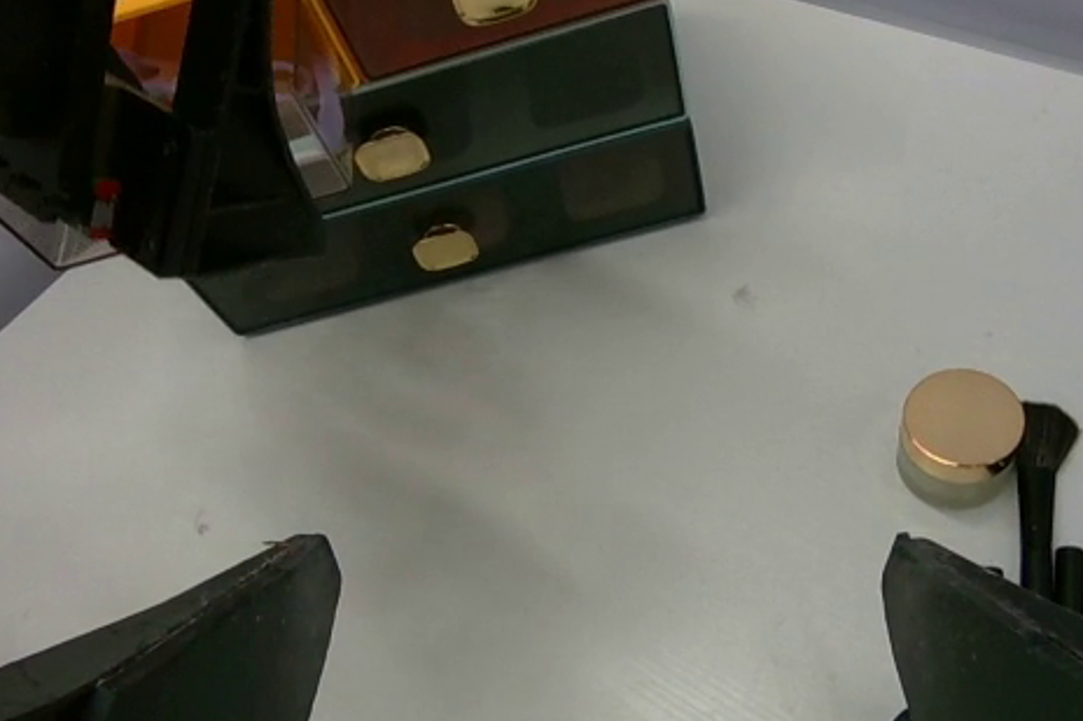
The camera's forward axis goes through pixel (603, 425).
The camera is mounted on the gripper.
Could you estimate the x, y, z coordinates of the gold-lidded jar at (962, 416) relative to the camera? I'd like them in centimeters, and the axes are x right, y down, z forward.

(17.2, -0.5, 43.8)

